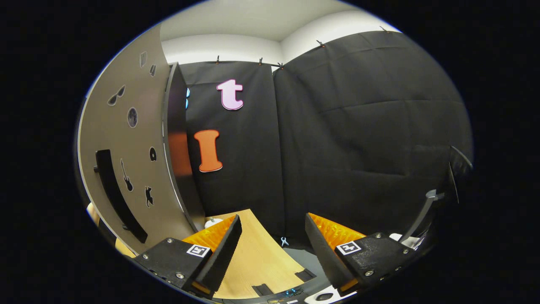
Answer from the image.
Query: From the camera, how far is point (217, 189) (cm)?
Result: 89.4 cm
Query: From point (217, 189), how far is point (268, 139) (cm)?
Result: 57.9 cm
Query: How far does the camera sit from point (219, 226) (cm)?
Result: 11.1 cm
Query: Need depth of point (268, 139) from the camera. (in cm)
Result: 103.9 cm
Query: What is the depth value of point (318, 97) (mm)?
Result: 749 mm
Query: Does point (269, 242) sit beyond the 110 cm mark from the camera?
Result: no
